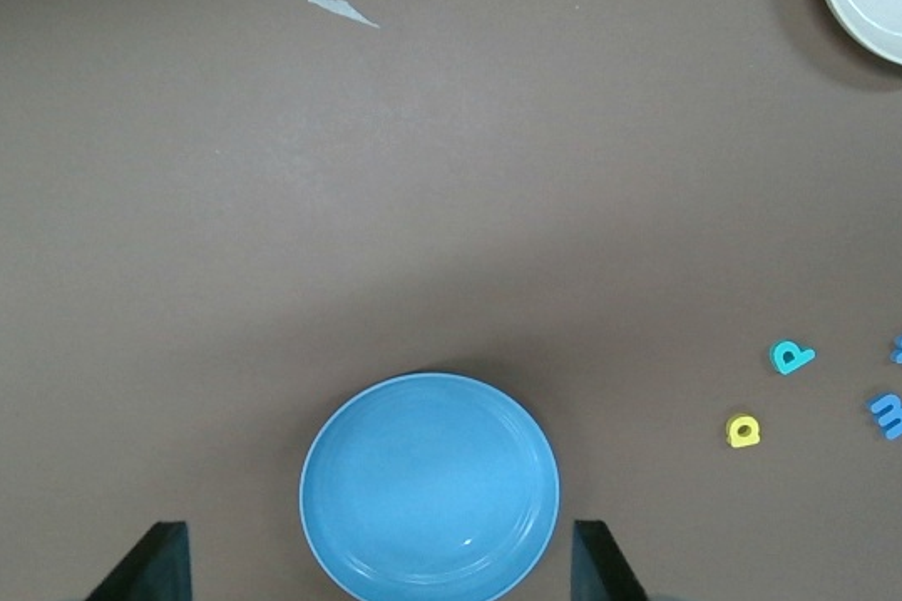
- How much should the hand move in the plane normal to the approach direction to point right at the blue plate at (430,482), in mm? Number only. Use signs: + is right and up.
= [16, -119]
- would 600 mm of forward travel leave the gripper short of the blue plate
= No
